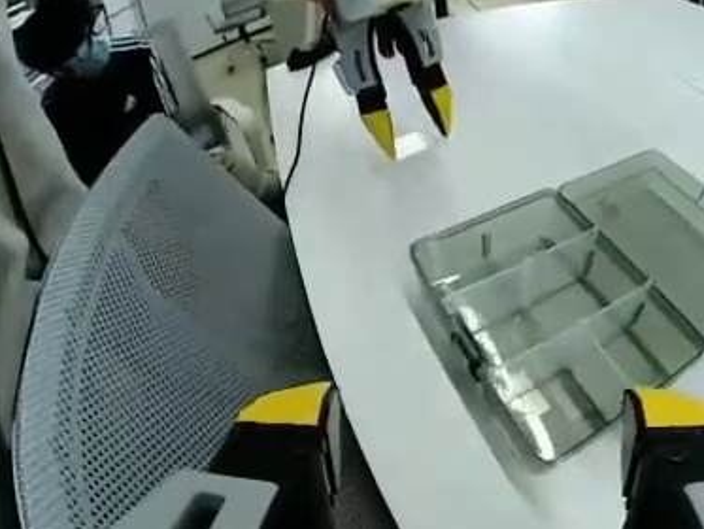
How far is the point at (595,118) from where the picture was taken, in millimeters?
375 mm.

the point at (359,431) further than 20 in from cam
no

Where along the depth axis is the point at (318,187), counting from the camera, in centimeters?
About 41.2 cm.

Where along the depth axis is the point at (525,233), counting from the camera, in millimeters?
That's 278 mm.

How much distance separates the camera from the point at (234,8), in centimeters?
The point at (234,8) sits about 324.5 cm away.

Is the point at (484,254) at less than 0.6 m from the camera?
yes

